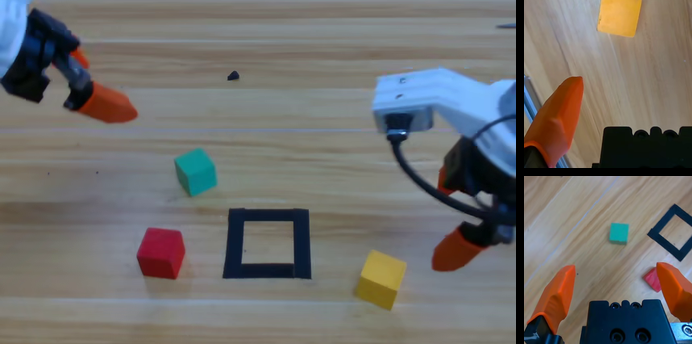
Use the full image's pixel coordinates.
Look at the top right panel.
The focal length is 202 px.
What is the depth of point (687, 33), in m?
0.243
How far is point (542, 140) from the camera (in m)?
0.087
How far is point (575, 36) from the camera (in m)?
0.239
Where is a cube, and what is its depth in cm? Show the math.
Pixel: (619, 13)
Edges: (599, 10), (638, 17)
Span in pixels = sqrt((638 - 599)^2 + (17 - 10)^2) = 40 px
Physical span ≈ 3.8 cm
Distance from the camera = focal length * physical span / span in pixels = 202 * 3.8 / 40 = 19.2 cm
